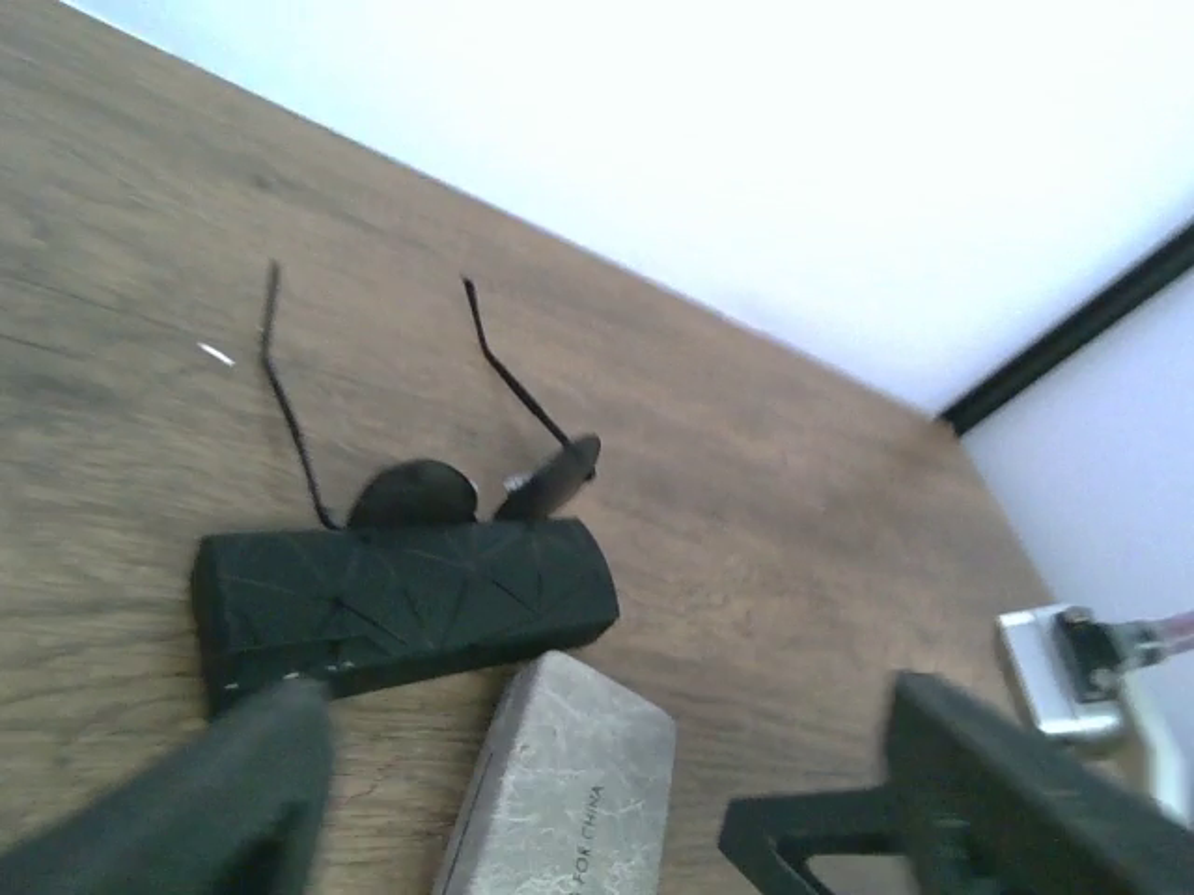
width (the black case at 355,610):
5.5 centimeters
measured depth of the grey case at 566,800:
24.7 centimeters
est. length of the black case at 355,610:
16.0 centimeters
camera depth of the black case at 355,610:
24.6 centimeters
